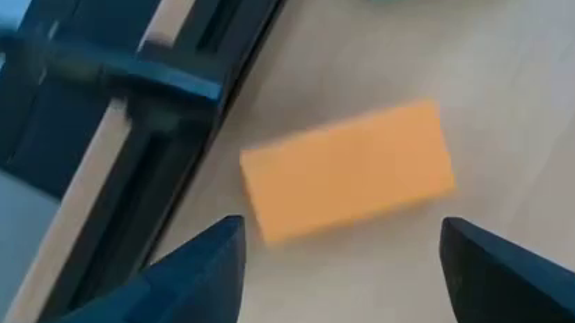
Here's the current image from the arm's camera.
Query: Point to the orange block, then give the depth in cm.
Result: (x=347, y=171), 13.1 centimetres
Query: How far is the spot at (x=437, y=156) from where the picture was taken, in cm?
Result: 12.8 centimetres
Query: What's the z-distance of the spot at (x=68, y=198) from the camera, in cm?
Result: 14.9 centimetres
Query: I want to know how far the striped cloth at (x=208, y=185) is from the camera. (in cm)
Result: can't see any striped cloth
